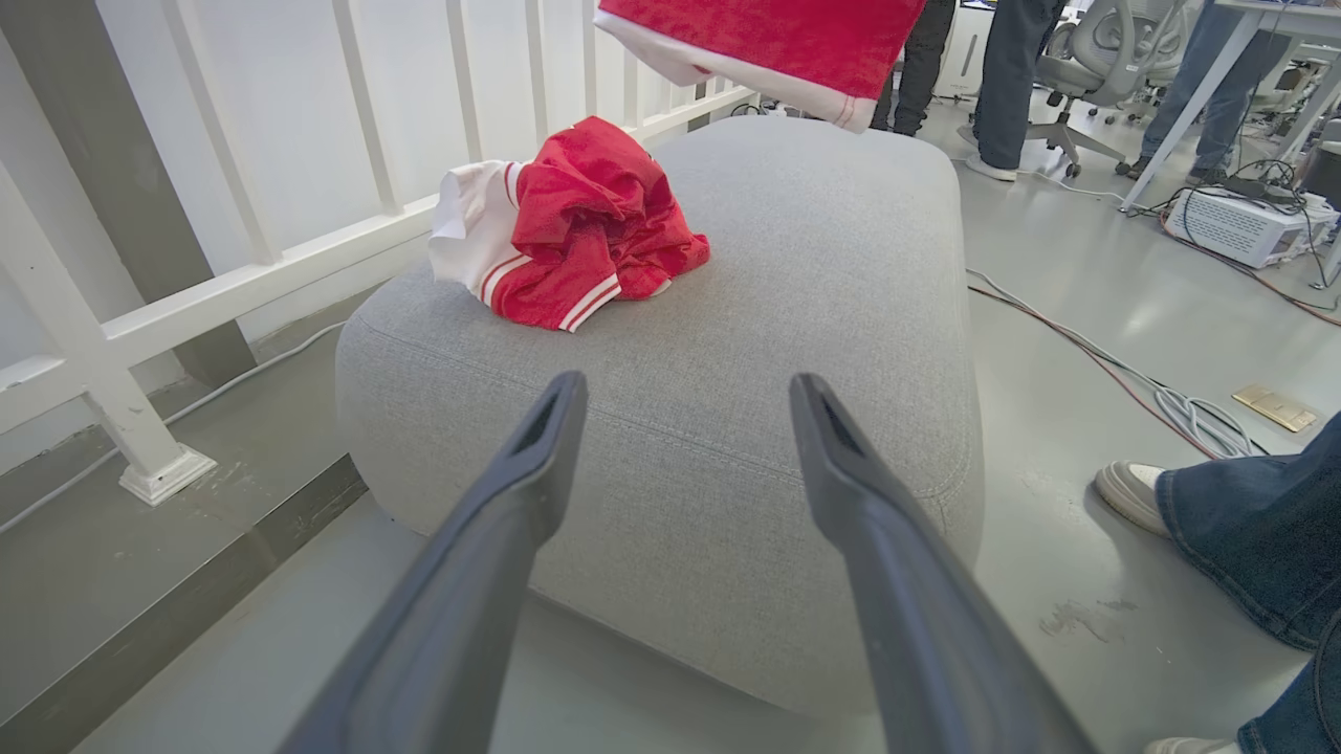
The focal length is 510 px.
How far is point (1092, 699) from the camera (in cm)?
50.8
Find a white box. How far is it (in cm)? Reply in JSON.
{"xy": [1236, 226], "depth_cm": 159.7}
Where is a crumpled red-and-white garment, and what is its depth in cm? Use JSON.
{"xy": [576, 230], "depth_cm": 37.6}
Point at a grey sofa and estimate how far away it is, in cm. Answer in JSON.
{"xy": [797, 315], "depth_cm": 41.2}
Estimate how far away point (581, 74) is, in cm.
119.6
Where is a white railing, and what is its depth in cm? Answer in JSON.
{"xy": [262, 272], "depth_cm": 60.8}
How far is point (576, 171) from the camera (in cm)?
35.0
